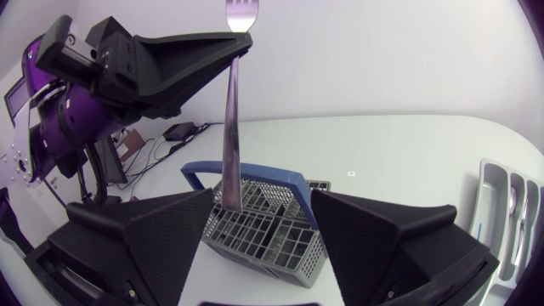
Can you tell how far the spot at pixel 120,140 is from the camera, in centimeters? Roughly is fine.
108
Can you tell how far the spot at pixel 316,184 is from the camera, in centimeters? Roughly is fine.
28
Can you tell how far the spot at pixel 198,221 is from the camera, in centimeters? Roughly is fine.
8
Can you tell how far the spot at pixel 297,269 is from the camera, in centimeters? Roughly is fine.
18
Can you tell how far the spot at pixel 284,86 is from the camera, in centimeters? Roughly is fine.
69
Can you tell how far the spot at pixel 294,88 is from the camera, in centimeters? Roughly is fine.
67
